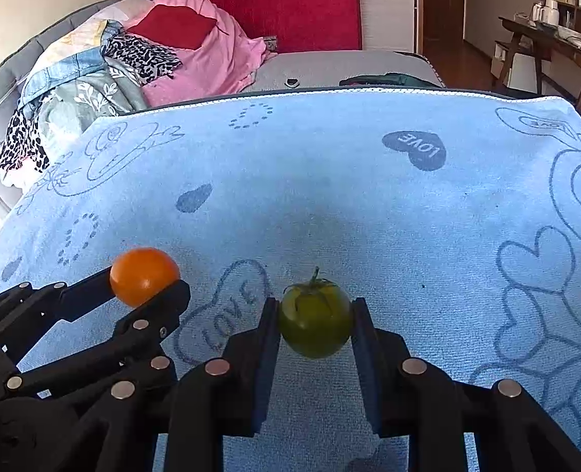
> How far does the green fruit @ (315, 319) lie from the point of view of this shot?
106 millimetres
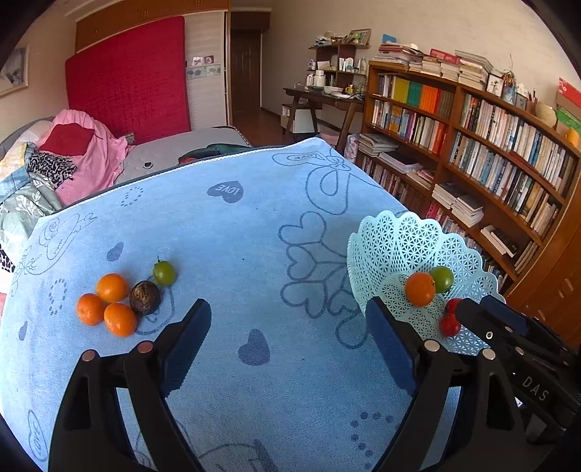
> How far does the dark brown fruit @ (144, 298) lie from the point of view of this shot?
200 millimetres
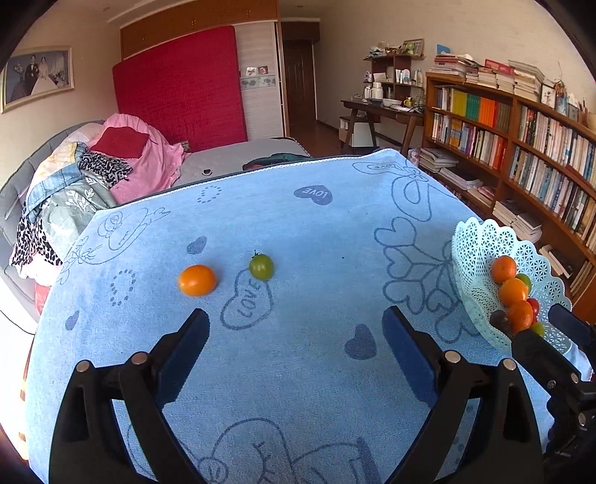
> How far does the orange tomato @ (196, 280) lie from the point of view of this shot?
233 millimetres
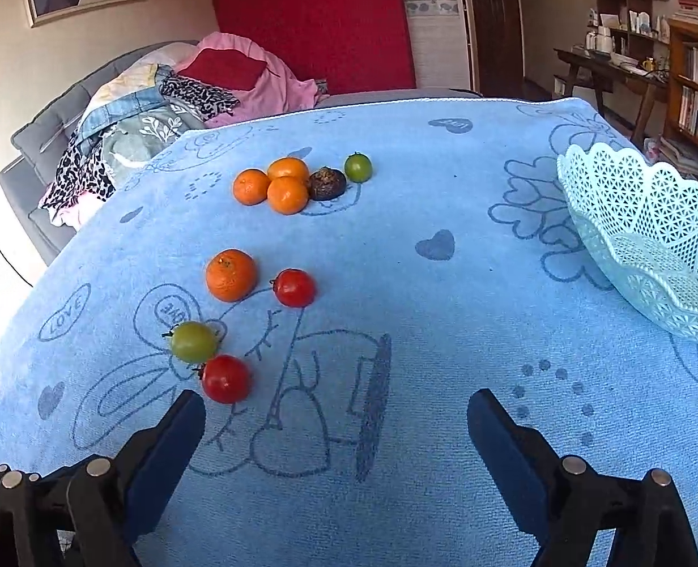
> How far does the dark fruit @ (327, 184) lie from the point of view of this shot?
325 millimetres
